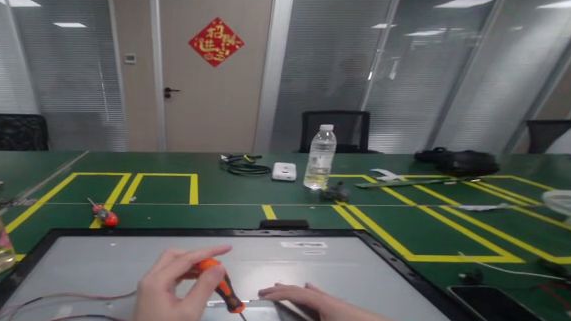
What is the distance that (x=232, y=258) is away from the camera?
1.617ft

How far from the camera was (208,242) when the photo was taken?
0.542 m

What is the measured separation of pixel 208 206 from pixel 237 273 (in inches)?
12.12

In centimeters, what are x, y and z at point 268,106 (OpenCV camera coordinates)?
(-20.6, -70.6, 328.6)

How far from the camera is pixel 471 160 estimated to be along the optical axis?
1246 millimetres

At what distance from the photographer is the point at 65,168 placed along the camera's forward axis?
907mm

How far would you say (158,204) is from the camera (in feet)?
2.279

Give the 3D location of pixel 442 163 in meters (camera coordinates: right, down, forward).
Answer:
(0.496, 0.026, 1.246)

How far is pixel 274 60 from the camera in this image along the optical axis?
3072mm

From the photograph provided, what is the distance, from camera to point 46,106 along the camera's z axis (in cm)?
588.8

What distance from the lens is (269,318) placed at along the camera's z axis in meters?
0.338

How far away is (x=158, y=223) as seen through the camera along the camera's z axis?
1.900 feet

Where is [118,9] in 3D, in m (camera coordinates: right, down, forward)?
(-1.368, -1.647, 2.498)
